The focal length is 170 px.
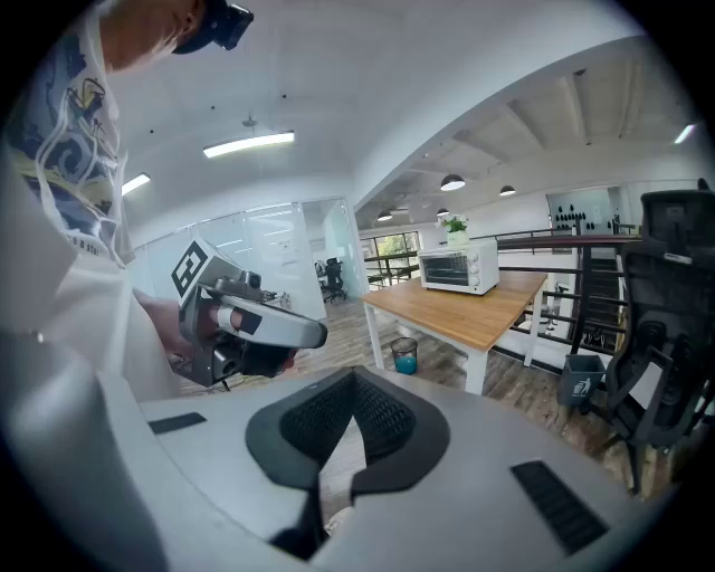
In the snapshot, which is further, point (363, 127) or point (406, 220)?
point (406, 220)

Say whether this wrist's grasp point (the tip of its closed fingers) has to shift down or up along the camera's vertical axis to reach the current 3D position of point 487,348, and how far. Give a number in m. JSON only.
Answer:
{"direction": "down", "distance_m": 0.155}

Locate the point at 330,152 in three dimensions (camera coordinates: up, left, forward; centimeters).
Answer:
(280.4, 58.0, 305.7)

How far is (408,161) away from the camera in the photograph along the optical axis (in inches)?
74.14

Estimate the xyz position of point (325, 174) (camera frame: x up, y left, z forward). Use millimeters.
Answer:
(2262, 657, 3128)

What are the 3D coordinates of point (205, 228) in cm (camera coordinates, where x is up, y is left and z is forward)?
(104.3, 288.4, 246.9)

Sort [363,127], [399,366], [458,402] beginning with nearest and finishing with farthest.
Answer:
[458,402] → [399,366] → [363,127]

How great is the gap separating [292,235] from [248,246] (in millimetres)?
867

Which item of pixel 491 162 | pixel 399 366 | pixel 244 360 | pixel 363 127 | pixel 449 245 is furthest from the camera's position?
pixel 491 162

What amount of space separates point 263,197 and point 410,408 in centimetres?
370.6

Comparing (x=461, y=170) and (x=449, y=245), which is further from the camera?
(x=461, y=170)

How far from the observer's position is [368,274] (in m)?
4.155

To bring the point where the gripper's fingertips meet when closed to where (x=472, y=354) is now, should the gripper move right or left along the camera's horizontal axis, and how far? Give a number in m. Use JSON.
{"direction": "right", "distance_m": 0.417}

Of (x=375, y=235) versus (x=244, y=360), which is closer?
(x=244, y=360)

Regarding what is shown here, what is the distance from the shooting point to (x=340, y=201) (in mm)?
3450

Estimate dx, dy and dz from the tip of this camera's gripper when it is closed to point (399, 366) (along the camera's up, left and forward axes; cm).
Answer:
(-70.9, -39.0, 131.4)

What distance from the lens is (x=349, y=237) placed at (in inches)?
143.12

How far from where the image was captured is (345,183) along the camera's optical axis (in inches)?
130.69

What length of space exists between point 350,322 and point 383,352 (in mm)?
1204

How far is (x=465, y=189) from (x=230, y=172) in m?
6.854

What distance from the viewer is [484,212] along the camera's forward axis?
500.3 centimetres

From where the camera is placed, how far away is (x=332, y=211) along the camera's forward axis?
11.961 feet

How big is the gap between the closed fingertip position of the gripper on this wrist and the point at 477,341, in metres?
0.565

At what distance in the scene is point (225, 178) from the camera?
7.972 ft

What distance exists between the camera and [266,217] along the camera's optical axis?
2.912 m

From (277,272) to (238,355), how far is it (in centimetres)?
326.1

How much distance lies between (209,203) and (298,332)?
3.907 m
